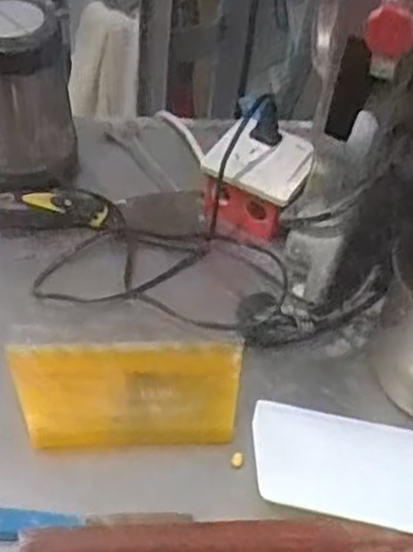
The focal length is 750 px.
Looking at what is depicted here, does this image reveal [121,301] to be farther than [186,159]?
No

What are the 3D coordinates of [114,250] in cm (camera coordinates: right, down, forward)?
(-8.2, -2.2, 66.6)

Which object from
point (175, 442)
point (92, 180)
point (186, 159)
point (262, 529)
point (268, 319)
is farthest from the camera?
point (186, 159)

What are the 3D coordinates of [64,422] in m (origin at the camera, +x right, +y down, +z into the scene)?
(-0.104, 0.106, 0.535)

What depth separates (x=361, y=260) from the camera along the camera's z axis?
645 mm

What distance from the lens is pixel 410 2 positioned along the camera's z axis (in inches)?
17.67

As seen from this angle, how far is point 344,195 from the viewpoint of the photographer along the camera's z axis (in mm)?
587

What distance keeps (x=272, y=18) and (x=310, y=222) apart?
0.923 metres

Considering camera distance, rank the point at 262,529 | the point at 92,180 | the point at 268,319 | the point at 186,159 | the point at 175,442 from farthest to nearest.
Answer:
the point at 186,159
the point at 92,180
the point at 268,319
the point at 175,442
the point at 262,529

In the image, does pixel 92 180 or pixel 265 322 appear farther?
pixel 92 180

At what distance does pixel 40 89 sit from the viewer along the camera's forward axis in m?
0.665

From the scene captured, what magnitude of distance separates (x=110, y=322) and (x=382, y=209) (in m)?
0.236

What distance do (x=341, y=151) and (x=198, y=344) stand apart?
17.6 centimetres

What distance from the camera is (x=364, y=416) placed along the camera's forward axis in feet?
1.890

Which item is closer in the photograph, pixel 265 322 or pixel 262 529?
pixel 262 529

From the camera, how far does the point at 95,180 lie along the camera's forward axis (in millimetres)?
700

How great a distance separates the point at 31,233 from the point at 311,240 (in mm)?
245

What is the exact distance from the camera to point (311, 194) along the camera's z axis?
60.1 cm

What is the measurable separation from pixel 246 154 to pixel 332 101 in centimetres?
18.3

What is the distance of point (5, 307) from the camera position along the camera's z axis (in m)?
0.612

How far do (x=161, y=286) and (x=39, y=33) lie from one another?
0.763 ft

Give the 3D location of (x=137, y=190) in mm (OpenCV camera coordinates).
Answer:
(-64, -77, 704)

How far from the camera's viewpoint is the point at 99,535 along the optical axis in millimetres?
456
